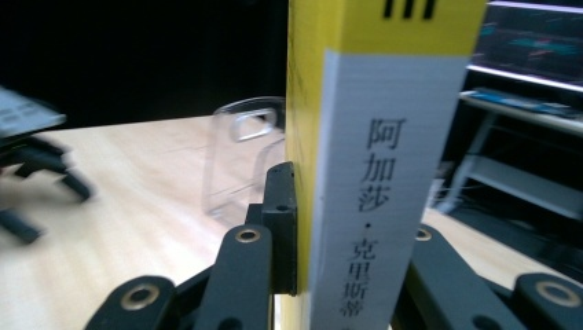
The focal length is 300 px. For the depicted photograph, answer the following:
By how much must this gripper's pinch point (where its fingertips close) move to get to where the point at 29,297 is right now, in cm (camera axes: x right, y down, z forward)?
(-23.2, 10.7, 14.2)

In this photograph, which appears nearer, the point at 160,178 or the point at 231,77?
the point at 160,178

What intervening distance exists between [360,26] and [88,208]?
1.402 feet

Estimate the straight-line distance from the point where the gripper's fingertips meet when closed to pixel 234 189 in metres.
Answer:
0.350

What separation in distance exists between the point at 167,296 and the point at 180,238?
1.050 feet

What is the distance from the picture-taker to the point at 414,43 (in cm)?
3.7

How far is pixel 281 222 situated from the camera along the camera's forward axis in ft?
0.258

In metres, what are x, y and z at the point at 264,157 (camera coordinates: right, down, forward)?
(-0.028, -0.008, 0.320)

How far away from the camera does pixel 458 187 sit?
1867 millimetres

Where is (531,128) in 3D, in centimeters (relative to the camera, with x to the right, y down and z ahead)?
(131.8, -19.9, 162.6)

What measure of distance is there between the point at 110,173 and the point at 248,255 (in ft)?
1.504

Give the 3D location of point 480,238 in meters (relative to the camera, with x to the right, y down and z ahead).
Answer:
(0.298, 0.116, 0.467)

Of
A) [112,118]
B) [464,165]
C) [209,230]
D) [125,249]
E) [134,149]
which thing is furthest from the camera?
[464,165]

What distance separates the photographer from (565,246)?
1.685 meters

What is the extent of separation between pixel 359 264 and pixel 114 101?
127.1cm

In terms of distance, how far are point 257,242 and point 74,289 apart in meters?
0.289

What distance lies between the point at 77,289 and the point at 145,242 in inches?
3.00

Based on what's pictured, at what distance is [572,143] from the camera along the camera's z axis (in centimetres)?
151.7

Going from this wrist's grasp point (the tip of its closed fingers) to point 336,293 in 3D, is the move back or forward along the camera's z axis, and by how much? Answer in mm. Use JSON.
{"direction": "back", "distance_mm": 56}

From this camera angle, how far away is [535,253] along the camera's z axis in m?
1.668

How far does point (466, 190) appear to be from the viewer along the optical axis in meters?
1.972

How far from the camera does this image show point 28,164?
33.3 cm

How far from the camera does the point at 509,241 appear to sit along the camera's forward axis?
1737 mm

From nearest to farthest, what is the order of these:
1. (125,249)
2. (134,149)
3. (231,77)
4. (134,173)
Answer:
1. (125,249)
2. (134,173)
3. (134,149)
4. (231,77)

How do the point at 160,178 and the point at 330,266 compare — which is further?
the point at 160,178

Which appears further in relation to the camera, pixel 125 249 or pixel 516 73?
pixel 516 73

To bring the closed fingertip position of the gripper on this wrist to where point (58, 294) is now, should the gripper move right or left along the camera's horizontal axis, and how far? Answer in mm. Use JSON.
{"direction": "left", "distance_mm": 213}
